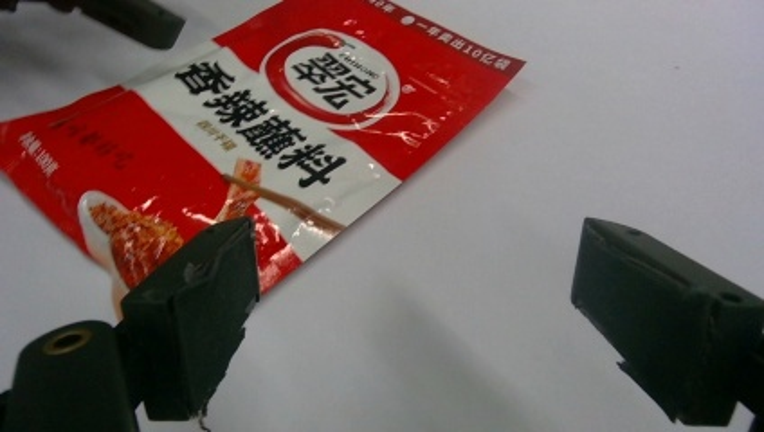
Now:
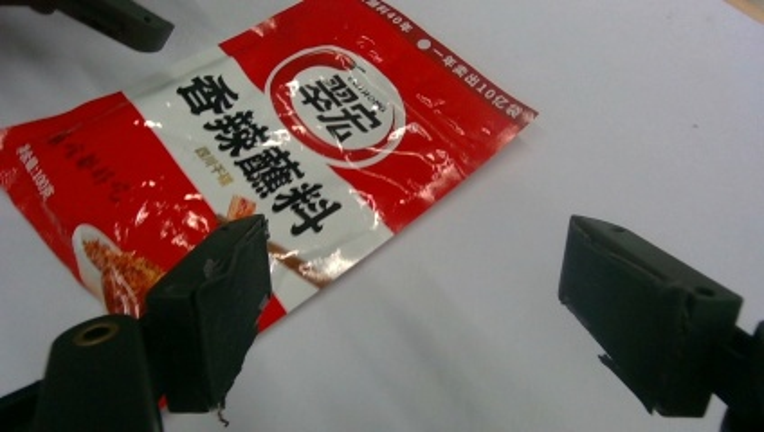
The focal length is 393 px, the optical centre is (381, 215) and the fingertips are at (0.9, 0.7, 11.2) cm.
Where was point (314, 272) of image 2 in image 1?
[326, 220]
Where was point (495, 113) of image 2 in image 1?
[484, 68]
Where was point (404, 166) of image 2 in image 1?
[403, 123]
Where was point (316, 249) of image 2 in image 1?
[325, 199]
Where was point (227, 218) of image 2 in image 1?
[233, 177]
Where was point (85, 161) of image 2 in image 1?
[88, 138]
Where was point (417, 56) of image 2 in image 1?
[402, 30]
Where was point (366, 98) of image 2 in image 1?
[359, 69]
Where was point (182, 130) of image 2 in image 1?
[183, 108]
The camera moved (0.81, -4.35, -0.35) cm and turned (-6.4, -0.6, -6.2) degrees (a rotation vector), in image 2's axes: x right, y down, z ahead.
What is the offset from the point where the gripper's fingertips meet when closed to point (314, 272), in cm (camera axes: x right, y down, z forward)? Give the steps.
In image 1: (326, 220)
Lens distortion: small
Corrected for the turn = (326, 220) rotated by (6.4, 0.6, 6.2) degrees = (332, 170)
Disparity in y = 170 - 272 = -102 px
Pixels from centre = 170 - 215 = -45 px
Depth = (focal length * move down - pixels from centre * move ahead) / disparity = (393 * (-4.35) - (-45) * (-0.35)) / (-102) = (-1709.55 - 15.75) / (-102) = -1725.3 / (-102) = 16.9 cm
Right of the camera = (x - centre x) * depth / focal length = (314 - 381) * 16.9 / 393 = -2.9 cm
Down from the camera = (y - centre y) * depth / focal length = (272 - 215) * 16.9 / 393 = 2.5 cm
From the fingertips = (right, down, depth) - fingertips = (-2.9, 2.5, 16.9) - (0.9, 0.7, 11.2) = (-3.8, 1.8, 5.7) cm
Would closing now pinch that exact spot? no
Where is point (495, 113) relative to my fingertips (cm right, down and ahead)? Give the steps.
In image 1: (484, 68)
Lens distortion: small
Corrected for the turn = (484, 68) rotated by (6.4, 0.6, 6.2) degrees = (512, 28)
Disparity in y = 28 - 113 = -85 px
Pixels from centre = 28 - 215 = -187 px
Depth = (focal length * move down - pixels from centre * move ahead) / disparity = (393 * (-4.35) - (-187) * (-0.35)) / (-85) = (-1709.55 - 65.45) / (-85) = -1775 / (-85) = 20.9 cm
Right of the camera = (x - centre x) * depth / focal length = (495 - 381) * 20.9 / 393 = 6.1 cm
Down from the camera = (y - centre y) * depth / focal length = (113 - 215) * 20.9 / 393 = -5.4 cm
From the fingertips = (right, down, depth) - fingertips = (6.1, -5.4, 20.9) - (0.9, 0.7, 11.2) = (5.2, -6.1, 9.7) cm
Would closing now pinch that exact spot? no
